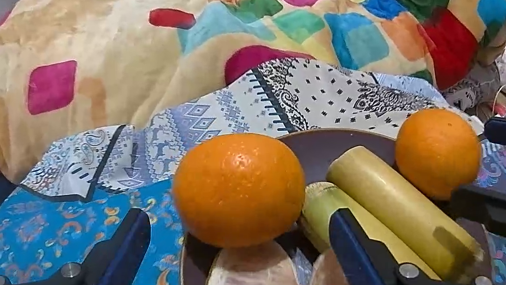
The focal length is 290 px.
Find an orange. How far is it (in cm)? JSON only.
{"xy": [238, 187], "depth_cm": 11.8}
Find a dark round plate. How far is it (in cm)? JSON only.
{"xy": [315, 147], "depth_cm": 20.1}
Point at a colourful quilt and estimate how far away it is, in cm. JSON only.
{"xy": [89, 53], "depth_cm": 37.8}
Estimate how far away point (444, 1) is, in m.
0.43
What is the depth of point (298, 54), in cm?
36.1
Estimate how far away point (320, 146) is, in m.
0.20
